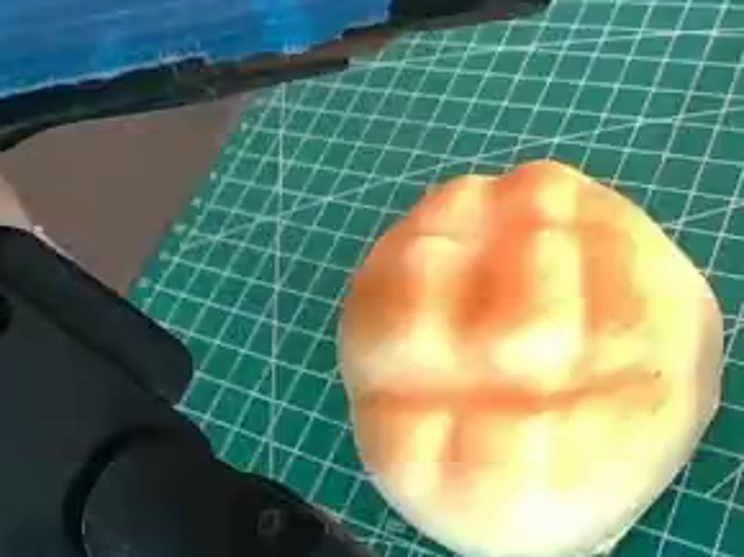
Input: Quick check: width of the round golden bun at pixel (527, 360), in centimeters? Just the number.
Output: 7.3
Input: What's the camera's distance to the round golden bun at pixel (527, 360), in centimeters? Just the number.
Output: 18.0
